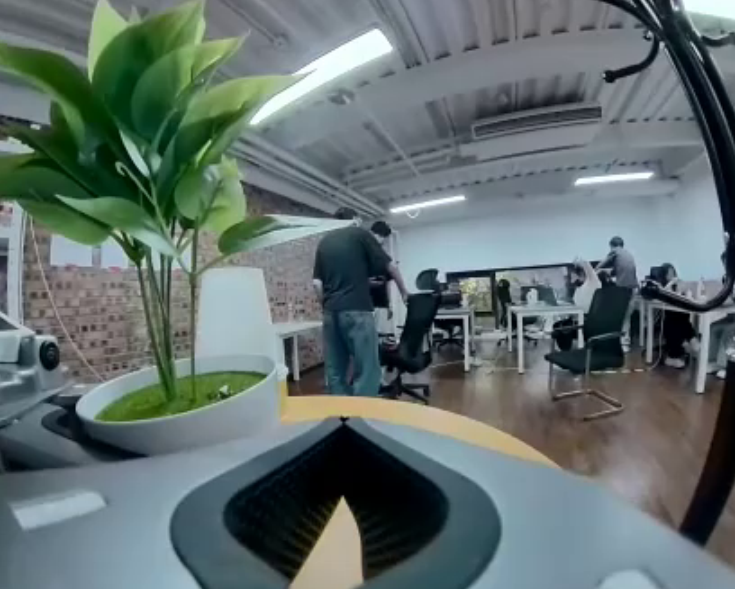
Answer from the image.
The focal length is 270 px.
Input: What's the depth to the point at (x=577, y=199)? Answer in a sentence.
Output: The depth of the point at (x=577, y=199) is 4.001 m.
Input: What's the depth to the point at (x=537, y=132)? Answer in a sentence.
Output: The depth of the point at (x=537, y=132) is 2.481 m.
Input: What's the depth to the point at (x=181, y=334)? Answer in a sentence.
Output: The depth of the point at (x=181, y=334) is 2.077 m.
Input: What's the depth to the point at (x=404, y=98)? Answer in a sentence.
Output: The depth of the point at (x=404, y=98) is 2.095 m.
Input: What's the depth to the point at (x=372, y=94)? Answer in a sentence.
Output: The depth of the point at (x=372, y=94) is 2.187 m.
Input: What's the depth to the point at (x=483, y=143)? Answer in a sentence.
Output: The depth of the point at (x=483, y=143) is 2.793 m.
